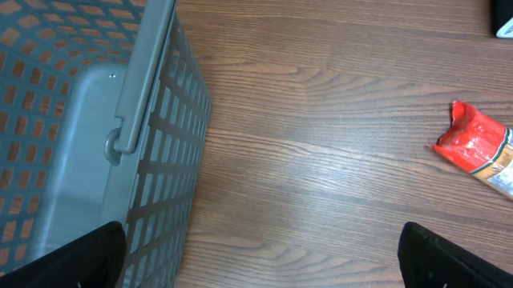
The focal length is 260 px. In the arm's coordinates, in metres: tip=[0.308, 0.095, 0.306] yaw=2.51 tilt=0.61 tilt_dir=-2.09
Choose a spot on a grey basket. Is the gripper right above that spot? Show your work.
Grey basket: at (106, 103)
Spot straight below the gripper: (271, 197)
Offset right in the image ≈ -0.284 m
Offset up in the image ≈ 0.153 m
Image right, in the arm's axes = (cos(yaw), sin(yaw)) = (cos(2.51), sin(2.51)) = (-0.807, 0.590)
Image up, in the arm's axes = (-sin(yaw), cos(yaw)) = (-0.590, -0.807)
Move = offset right × image right + offset up × image up = -0.284 × (-0.807, 0.590) + 0.153 × (-0.590, -0.807) = (0.139, -0.291) m
New position = tip + move = (0.308, 0.095) + (0.139, -0.291) = (0.447, -0.196) m
Distance to move = √(0.139² + (-0.291)²) = 0.322 m
Lined up (within 0.02 m)? 0.322 ≥ 0.02, so no
